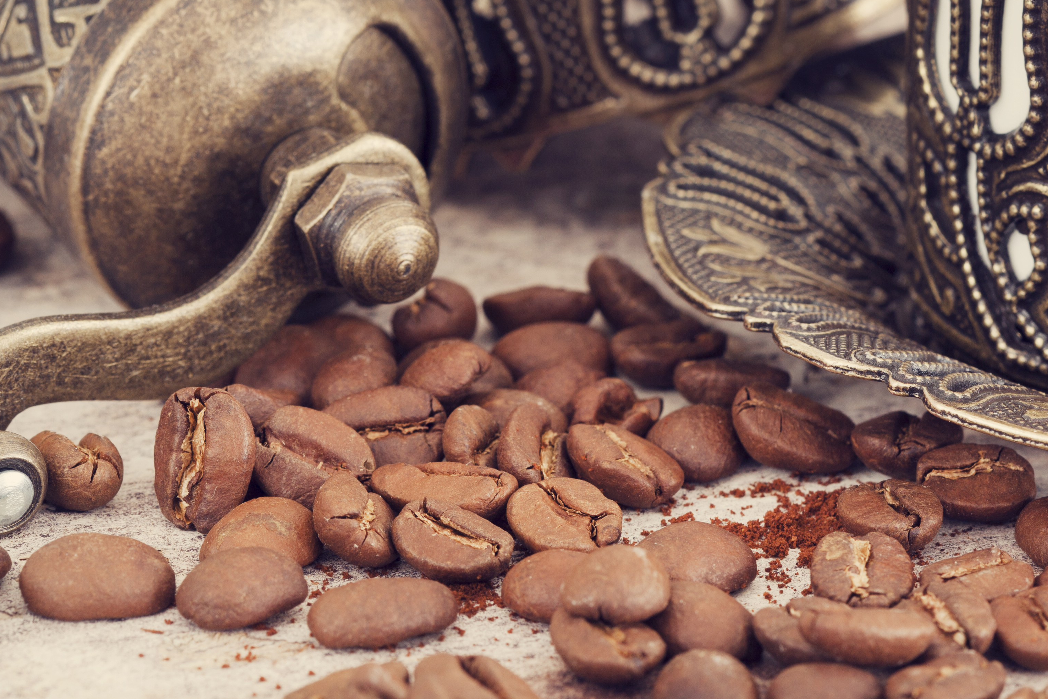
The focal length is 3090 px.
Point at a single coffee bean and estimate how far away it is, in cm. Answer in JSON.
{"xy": [98, 578], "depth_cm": 23.6}
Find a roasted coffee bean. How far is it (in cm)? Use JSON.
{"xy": [202, 456], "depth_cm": 24.6}
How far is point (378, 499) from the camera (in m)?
0.245
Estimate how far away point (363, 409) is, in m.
0.256
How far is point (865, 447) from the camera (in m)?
0.253
